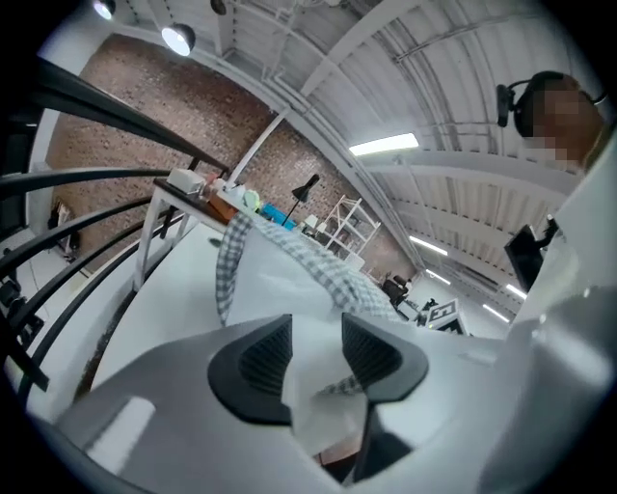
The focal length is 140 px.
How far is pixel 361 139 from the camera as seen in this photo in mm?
2431

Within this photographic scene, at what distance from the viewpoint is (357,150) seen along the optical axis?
2020mm

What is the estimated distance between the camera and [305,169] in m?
2.83

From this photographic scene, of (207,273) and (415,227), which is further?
(415,227)

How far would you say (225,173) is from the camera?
227.9 cm

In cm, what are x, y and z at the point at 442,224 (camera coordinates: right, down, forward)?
(282.4, -41.7, 256.6)

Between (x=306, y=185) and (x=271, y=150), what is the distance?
2.19 meters

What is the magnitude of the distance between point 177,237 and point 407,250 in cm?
623.0

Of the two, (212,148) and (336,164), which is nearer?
(212,148)

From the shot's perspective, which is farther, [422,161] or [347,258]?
[422,161]

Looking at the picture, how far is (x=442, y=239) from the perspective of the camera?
11.494 feet

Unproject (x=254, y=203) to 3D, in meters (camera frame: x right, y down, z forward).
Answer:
(-0.314, -0.220, 0.748)

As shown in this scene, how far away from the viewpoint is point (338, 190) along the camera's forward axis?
3299 millimetres

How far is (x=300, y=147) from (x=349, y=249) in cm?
244.5

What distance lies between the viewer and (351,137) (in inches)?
100.39

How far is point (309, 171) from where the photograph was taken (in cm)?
288.6

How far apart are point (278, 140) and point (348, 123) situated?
1364 mm
